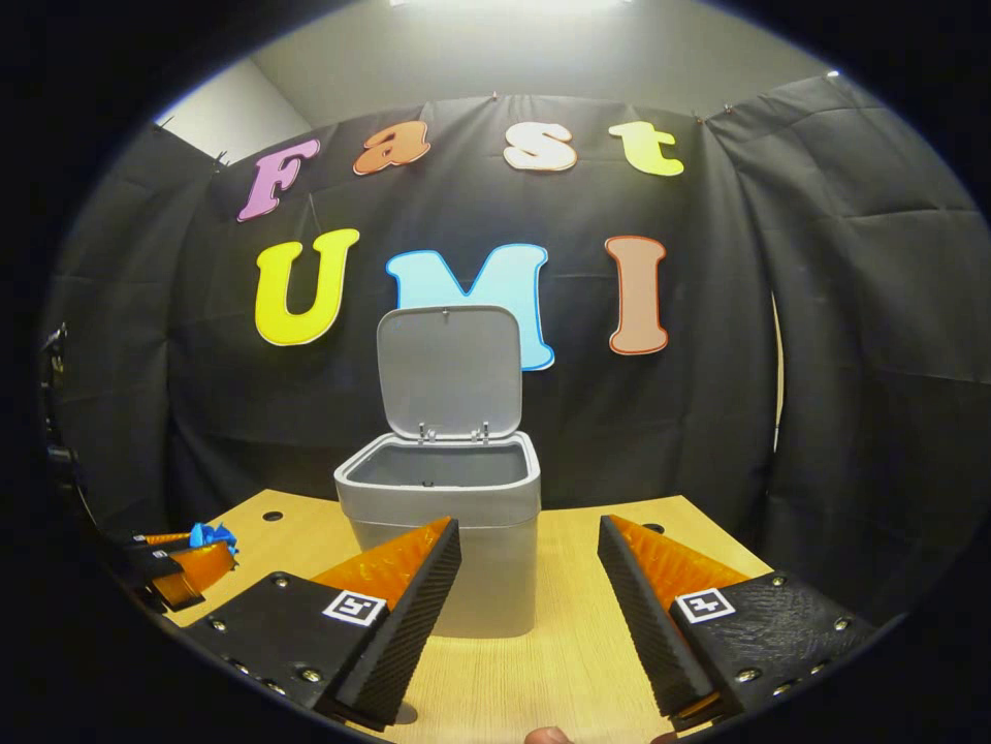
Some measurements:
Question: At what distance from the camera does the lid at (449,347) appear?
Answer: About 41.2 centimeters.

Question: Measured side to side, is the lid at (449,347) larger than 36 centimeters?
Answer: no

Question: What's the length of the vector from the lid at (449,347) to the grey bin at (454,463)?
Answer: I get 18.1 centimeters.

